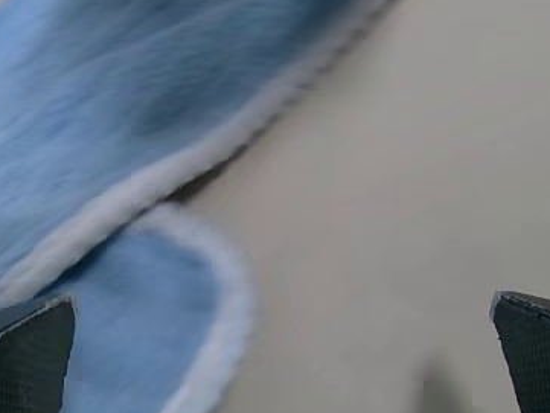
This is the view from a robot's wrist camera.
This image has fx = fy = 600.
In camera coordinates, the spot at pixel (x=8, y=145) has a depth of 19.3 centimetres.
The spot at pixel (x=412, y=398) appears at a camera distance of 11.5 centimetres.
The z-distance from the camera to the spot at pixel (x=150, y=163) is 16.2 centimetres.
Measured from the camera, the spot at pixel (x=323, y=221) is 14.3 centimetres away.
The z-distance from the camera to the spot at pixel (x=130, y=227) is 15.3 centimetres.
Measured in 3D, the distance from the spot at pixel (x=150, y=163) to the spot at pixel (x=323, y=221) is 5.1 centimetres.
